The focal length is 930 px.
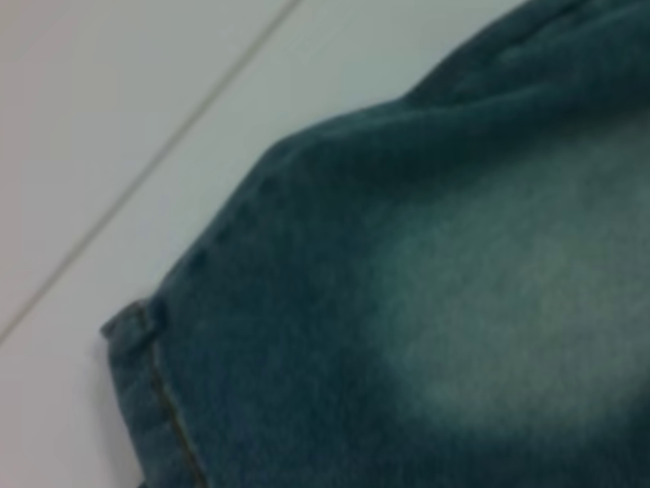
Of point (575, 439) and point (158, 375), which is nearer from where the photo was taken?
point (575, 439)

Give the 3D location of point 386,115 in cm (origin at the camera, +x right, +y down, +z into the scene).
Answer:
(2.1, -4.4, 32.0)

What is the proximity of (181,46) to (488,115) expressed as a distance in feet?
0.50

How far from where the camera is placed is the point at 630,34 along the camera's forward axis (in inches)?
11.73

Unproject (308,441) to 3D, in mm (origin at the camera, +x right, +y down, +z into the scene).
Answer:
(-5, 61, 289)

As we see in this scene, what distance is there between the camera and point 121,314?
33.8 centimetres

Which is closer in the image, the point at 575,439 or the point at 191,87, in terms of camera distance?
the point at 575,439

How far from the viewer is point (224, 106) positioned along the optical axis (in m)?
0.37

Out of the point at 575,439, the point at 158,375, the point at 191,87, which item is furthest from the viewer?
the point at 191,87

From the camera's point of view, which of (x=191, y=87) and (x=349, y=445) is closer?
(x=349, y=445)

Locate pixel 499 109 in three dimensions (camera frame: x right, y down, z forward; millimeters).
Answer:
(57, -44, 305)

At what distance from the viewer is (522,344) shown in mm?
279

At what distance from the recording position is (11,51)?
435 millimetres

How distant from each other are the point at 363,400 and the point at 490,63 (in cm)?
12.1

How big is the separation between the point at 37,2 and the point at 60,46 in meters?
0.04

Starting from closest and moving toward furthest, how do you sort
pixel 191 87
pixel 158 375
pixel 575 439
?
pixel 575 439 → pixel 158 375 → pixel 191 87

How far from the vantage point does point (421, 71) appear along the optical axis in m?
0.35

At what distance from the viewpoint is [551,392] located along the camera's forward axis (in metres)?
0.27

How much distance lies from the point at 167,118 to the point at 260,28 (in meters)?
0.05

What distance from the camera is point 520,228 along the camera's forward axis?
0.971 feet

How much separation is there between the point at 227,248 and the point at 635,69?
14.8 cm

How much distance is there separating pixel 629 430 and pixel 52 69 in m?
0.29

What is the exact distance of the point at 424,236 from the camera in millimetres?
307
